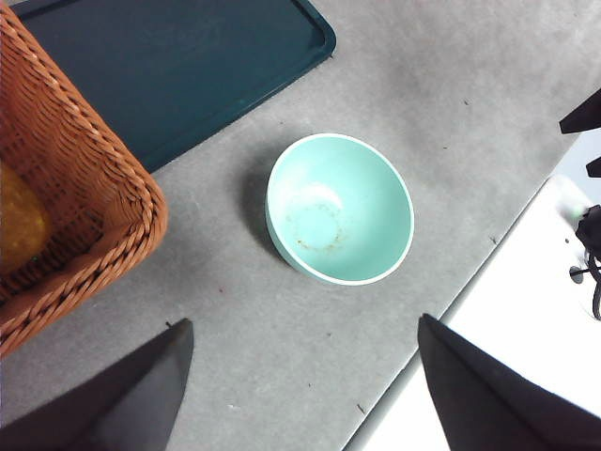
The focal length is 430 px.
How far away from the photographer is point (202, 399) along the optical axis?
0.29 metres

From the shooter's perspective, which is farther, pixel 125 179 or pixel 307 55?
pixel 307 55

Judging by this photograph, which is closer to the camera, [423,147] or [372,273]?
[372,273]

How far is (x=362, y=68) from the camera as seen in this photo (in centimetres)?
44.4

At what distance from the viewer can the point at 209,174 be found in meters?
0.35

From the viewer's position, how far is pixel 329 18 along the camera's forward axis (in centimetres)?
44.8

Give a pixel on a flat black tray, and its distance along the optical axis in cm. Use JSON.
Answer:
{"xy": [187, 66], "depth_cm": 36.5}

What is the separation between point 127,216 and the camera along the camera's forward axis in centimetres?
26.8

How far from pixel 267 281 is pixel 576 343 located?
32.4 cm

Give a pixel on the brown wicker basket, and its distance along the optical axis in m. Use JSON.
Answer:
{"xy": [76, 207], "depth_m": 0.295}

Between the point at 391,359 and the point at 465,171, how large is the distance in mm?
217

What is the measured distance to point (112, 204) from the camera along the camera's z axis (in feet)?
0.91

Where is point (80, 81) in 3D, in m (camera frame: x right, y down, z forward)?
(-0.174, -0.111, 0.328)

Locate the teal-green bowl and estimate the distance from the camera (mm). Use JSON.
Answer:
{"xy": [340, 209], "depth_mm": 379}

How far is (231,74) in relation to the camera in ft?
1.24

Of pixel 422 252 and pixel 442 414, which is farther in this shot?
pixel 422 252

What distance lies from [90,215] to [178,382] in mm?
225

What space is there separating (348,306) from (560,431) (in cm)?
29.0

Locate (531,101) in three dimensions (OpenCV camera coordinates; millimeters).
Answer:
(276, -153, 527)

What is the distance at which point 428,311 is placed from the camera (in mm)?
381
